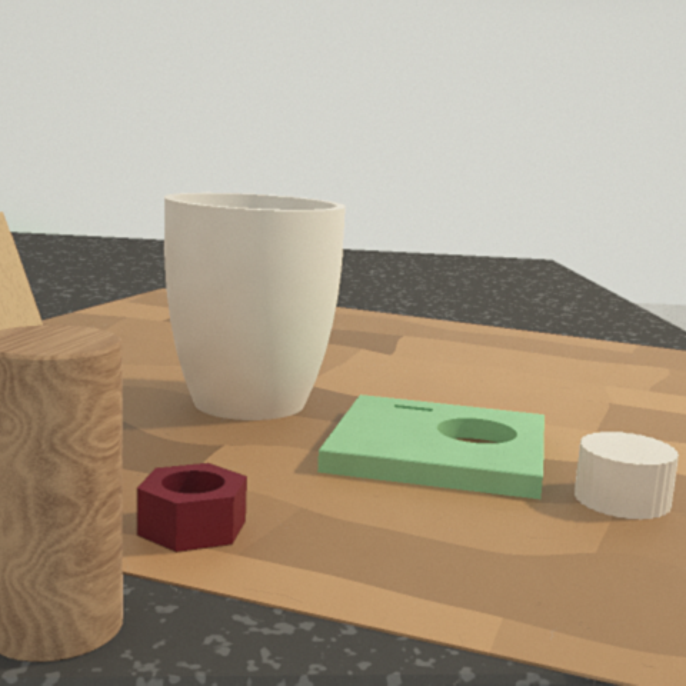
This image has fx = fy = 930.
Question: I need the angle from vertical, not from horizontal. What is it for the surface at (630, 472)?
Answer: 0 degrees

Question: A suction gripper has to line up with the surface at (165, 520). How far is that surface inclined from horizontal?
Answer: 90 degrees

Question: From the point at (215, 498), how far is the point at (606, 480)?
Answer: 0.145 m

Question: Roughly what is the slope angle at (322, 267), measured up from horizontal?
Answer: 88 degrees

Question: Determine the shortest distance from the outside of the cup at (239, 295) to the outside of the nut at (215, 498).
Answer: 0.093 m

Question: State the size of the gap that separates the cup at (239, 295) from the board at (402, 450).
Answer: 0.023 m

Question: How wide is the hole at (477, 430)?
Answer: 0.035 m

